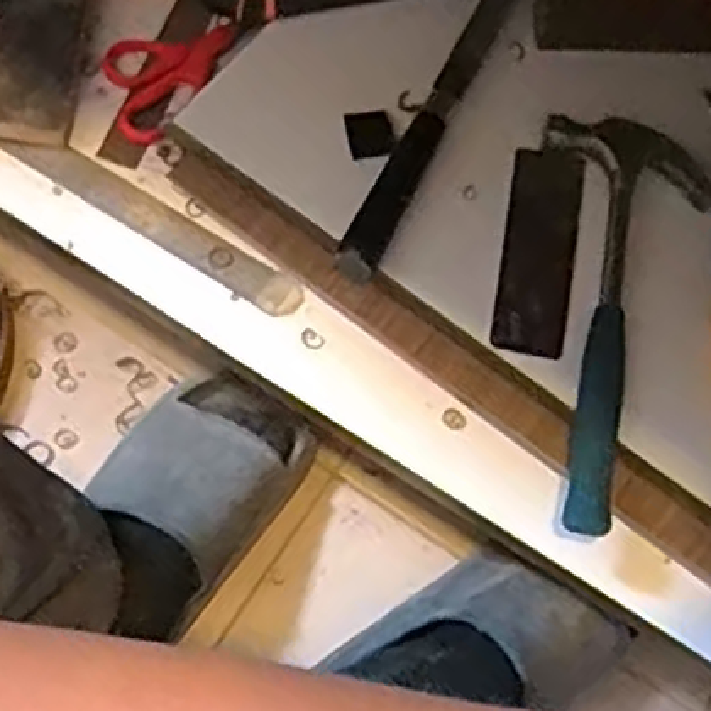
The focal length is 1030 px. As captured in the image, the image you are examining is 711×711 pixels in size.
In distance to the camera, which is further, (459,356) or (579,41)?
(579,41)

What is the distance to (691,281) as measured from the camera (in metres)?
0.594

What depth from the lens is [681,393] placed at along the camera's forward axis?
57.7cm

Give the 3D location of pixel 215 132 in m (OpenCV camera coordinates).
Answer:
(-0.086, -0.136, 0.628)

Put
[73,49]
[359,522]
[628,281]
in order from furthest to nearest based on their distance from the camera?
[359,522], [73,49], [628,281]

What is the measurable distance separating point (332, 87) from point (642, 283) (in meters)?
0.225

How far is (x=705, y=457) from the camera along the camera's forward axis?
22.28 inches

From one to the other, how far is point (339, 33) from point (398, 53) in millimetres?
40

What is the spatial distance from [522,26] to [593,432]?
269 mm

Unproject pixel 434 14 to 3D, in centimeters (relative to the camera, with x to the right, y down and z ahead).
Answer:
(5.0, -22.0, 67.0)

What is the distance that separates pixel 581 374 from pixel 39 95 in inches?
15.17

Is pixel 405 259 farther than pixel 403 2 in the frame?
No

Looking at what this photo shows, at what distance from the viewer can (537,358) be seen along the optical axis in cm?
59.4

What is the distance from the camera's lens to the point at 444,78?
64.8 cm

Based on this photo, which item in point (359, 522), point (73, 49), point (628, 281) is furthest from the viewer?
point (359, 522)

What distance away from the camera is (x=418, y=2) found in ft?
2.209

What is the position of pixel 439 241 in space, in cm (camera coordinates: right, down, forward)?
(4.9, -6.8, 61.4)

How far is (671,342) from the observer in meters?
0.584

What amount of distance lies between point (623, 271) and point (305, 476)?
10.86 inches

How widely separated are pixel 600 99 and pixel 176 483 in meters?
0.360

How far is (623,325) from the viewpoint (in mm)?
592

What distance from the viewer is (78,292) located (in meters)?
0.792
